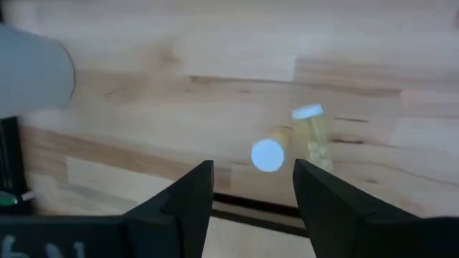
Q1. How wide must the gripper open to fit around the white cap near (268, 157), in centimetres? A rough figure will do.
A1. 3 cm

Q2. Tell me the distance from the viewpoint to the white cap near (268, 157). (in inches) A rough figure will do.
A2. 7 in

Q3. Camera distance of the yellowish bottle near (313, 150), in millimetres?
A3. 231 mm

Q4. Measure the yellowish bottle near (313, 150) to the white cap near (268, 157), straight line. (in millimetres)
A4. 68 mm

